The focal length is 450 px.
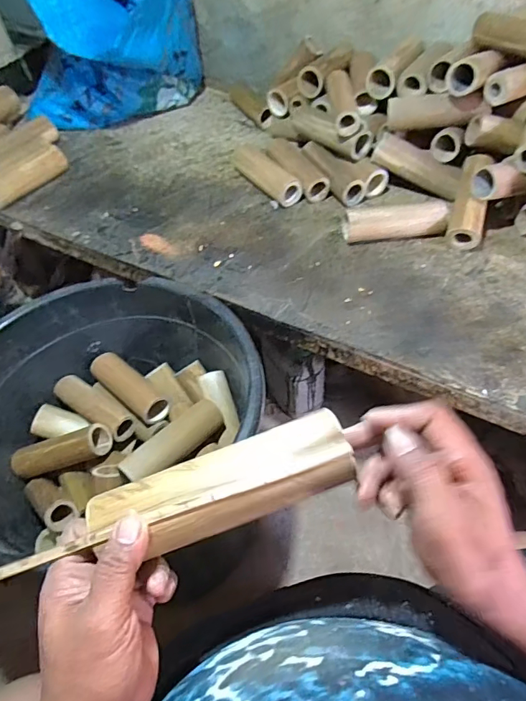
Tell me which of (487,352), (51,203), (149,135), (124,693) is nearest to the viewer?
(124,693)

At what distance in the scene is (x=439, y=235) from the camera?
819mm

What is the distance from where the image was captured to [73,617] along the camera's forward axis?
25.6 cm

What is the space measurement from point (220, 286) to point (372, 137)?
1.490 ft

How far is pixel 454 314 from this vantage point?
0.710 metres

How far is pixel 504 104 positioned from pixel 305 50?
48.5 centimetres

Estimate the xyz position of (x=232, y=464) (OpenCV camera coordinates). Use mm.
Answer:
(-20, 76, 300)

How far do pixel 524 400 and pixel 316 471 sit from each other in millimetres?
429

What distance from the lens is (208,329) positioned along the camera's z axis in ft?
2.587

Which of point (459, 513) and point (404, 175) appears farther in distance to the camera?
point (404, 175)

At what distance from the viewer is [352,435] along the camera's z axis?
1.030 feet

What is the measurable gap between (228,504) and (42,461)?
2.076 ft

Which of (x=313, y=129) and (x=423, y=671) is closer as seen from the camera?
(x=423, y=671)

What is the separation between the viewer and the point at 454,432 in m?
0.278

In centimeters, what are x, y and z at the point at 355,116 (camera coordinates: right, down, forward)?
(17.1, -43.1, 86.0)

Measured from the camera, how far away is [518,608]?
9.87 inches

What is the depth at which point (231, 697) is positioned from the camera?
26.4 cm

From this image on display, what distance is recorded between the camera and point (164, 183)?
1.003 m

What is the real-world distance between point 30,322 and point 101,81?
2.113ft

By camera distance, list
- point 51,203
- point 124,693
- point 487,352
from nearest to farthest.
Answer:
point 124,693 → point 487,352 → point 51,203

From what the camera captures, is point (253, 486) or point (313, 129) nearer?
point (253, 486)

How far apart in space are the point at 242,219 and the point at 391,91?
369 mm

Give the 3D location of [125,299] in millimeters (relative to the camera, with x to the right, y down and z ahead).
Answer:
(-242, -88, 814)
